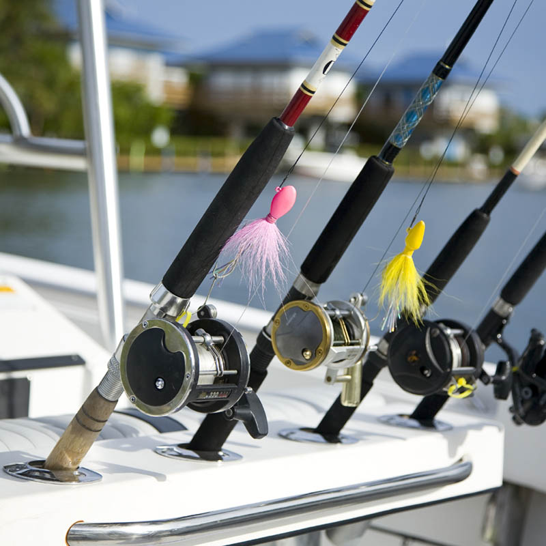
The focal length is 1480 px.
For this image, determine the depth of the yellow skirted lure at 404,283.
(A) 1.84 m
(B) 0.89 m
A
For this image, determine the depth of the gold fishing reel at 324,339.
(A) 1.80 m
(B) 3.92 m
A
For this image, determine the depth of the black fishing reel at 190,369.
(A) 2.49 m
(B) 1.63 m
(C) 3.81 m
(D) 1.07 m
B
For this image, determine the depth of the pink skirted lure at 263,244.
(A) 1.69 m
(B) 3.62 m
A
